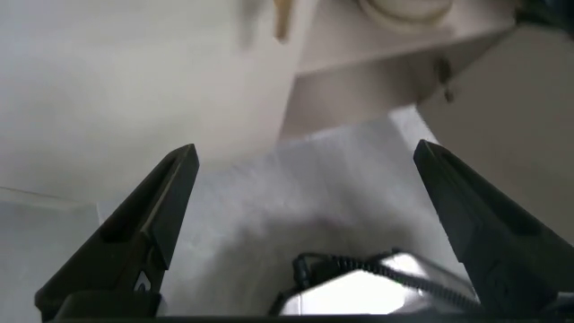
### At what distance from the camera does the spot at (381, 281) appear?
The camera is separated from the spot at (381, 281) by 499 millimeters.

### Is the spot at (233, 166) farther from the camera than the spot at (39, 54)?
Yes.

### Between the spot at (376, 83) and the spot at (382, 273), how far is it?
A string stretched from the spot at (382, 273) to the spot at (376, 83) would measure 448 millimeters.

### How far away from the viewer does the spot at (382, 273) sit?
From the lens, the spot at (382, 273) is about 496 millimeters away.

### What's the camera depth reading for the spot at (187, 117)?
From the viewpoint of this photo, the spot at (187, 117) is 369 millimeters away.

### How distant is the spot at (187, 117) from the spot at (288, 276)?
The segment joining the spot at (288, 276) and the spot at (187, 117) has a length of 504 millimeters.

